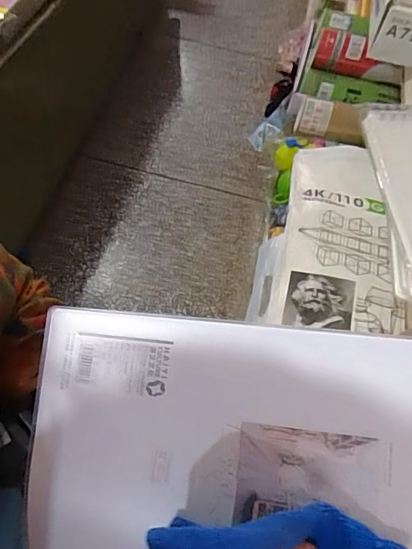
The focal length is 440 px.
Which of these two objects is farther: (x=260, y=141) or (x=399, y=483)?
(x=260, y=141)

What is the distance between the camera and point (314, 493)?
248 millimetres

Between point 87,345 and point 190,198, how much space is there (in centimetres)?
121.9

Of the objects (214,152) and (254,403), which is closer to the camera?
(254,403)

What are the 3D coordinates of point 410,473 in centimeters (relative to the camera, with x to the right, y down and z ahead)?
(11.1, 11.0, 24.6)

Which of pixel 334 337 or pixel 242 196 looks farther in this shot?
pixel 242 196

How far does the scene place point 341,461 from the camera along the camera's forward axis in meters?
0.252

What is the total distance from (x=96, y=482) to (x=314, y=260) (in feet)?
1.460

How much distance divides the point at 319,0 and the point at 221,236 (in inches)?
41.50

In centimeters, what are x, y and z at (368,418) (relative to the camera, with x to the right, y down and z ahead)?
(9.2, 8.3, 25.7)

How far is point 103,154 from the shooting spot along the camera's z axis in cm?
152.3

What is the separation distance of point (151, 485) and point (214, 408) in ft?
0.206

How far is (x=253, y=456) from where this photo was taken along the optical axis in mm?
257

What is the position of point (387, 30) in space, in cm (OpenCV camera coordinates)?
(20.8, -28.2, 57.0)

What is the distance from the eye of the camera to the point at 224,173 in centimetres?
155.8

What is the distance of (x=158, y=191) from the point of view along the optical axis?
1.462 meters

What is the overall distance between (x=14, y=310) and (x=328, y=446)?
0.253m

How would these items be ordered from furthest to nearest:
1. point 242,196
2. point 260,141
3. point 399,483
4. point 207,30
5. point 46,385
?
1. point 207,30
2. point 242,196
3. point 260,141
4. point 46,385
5. point 399,483

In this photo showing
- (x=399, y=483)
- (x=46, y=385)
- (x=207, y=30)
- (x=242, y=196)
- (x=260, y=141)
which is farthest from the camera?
(x=207, y=30)

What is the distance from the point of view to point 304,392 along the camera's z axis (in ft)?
0.866

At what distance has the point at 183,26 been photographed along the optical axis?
204.6 cm

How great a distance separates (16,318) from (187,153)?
1319 millimetres

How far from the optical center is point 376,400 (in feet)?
0.850
